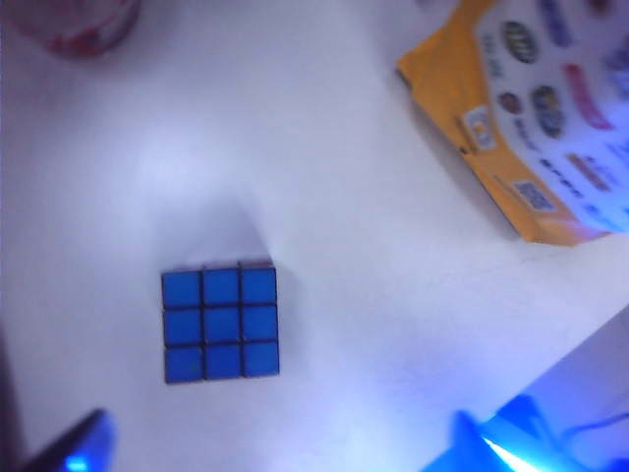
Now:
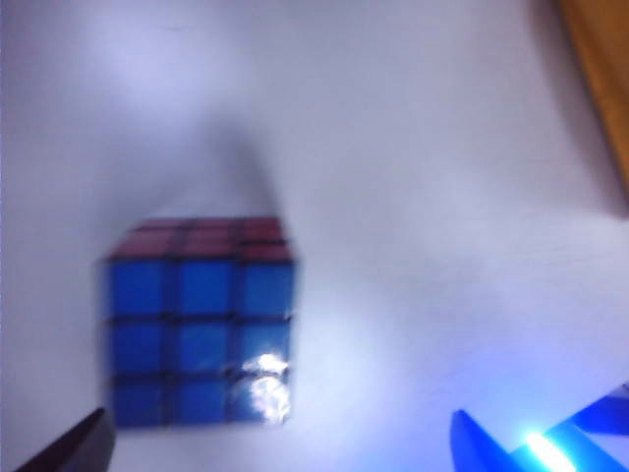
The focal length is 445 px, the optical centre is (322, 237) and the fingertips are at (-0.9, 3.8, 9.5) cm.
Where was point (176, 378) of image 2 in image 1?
[207, 345]
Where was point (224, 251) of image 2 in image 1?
[233, 266]
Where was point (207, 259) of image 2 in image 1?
[222, 270]
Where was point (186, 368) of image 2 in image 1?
[212, 338]
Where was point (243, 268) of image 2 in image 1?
[244, 274]
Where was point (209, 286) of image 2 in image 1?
[224, 286]
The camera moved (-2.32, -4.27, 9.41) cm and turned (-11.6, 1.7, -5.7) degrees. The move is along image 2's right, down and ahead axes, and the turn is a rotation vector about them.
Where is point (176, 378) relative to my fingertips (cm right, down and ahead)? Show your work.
In image 1: (207, 345)
Lens distortion: small
Without the rotation = (207, 345) rotated by (11.6, -1.7, 5.7) degrees = (190, 241)
Parallax in y = 241 − 378 = -137 px
Pixels from centre = 241 − 237 = 4 px
Depth = (focal length × move down − pixels from centre × move ahead) / parallax = (445 × (-4.27) − 4 × 9.41) / (-137) = (-1900.15 − 37.64) / (-137) = -1937.79 / (-137) = 14.1 cm
Right of the camera = (x − centre x) × depth / focal length = (176 − 322) × 14.1 / 445 = -4.6 cm
Down from the camera = (y − centre y) × depth / focal length = (378 − 237) × 14.1 / 445 = 4.5 cm
From the fingertips = (right, down, depth) − fingertips = (-4.6, 4.5, 14.1) − (-0.9, 3.8, 9.5) = (-3.7, 0.7, 4.6) cm
Between the fingers? no
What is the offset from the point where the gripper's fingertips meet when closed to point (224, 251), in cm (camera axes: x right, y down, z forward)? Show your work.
In image 1: (233, 266)
Lens distortion: small
Without the rotation = (233, 266) rotated by (11.6, -1.7, 5.7) degrees = (220, 166)
Parallax in y = 166 − 251 = -85 px
Pixels from centre = 166 − 237 = -71 px
Depth = (focal length × move down − pixels from centre × move ahead) / parallax = (445 × (-4.27) − (-71) × 9.41) / (-85) = (-1900.15 − (-668.11)) / (-85) = -1232.04 / (-85) = 14.5 cm
Right of the camera = (x − centre x) × depth / focal length = (224 − 322) × 14.5 / 445 = -3.2 cm
Down from the camera = (y − centre y) × depth / focal length = (251 − 237) × 14.5 / 445 = 0.5 cm
From the fingertips = (right, down, depth) − fingertips = (-3.2, 0.5, 14.5) − (-0.9, 3.8, 9.5) = (-2.3, -3.3, 5.0) cm
Between the fingers? no
